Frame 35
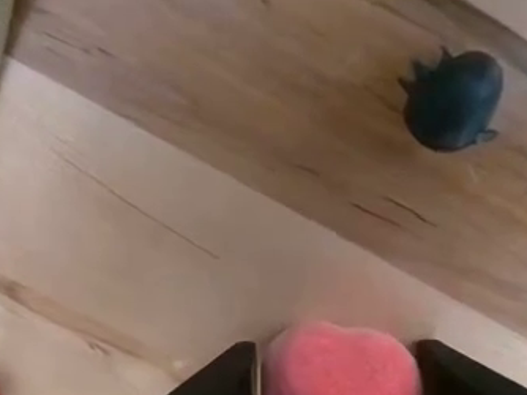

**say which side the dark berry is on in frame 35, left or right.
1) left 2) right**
2) right

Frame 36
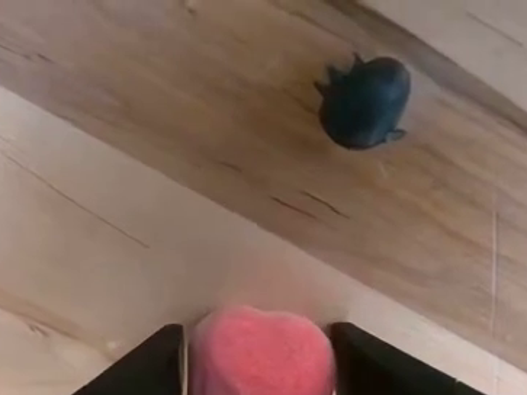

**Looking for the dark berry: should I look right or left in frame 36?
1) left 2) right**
2) right

